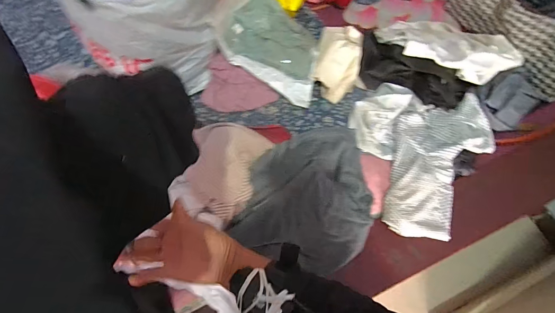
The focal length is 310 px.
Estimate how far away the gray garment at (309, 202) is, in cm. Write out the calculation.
Endpoints: (325, 127), (324, 276)
Actual span ≈ 29.4 cm
Span in pixels = √((325 - 324)² + (276 - 127)²) = 149 px
Distance = focal length × actual span / span in pixels = 310 × 29.4 / 149 = 61.2 cm
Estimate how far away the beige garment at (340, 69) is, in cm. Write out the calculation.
Endpoints: (350, 25), (331, 103)
Actual span ≈ 19.8 cm
Span in pixels = √((350 - 331)² + (103 - 25)²) = 80 px
Distance = focal length × actual span / span in pixels = 310 × 19.8 / 80 = 76.7 cm
